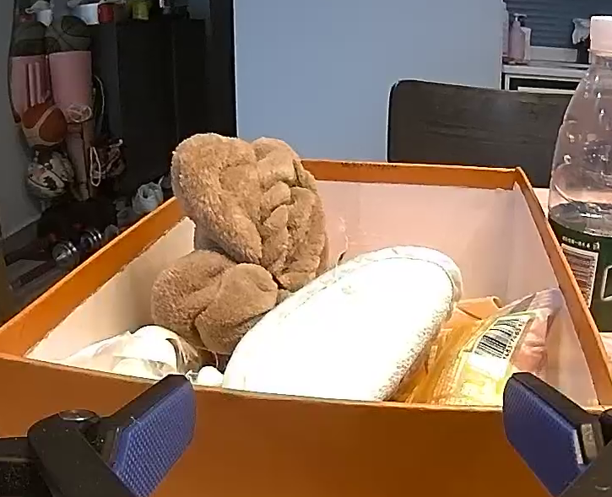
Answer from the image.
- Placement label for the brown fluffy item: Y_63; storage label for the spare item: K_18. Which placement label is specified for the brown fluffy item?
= Y_63
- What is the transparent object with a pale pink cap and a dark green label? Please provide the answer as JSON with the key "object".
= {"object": "plastic bottle"}
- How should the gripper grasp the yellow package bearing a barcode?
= Gently, without crushing it.
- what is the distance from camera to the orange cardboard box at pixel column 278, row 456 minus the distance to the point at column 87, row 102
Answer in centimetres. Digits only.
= -261.8
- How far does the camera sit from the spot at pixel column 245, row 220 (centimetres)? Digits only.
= 25.6
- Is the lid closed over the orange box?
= No, it is open.
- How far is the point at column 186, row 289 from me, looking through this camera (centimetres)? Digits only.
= 24.0
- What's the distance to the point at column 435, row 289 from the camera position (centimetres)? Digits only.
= 24.4
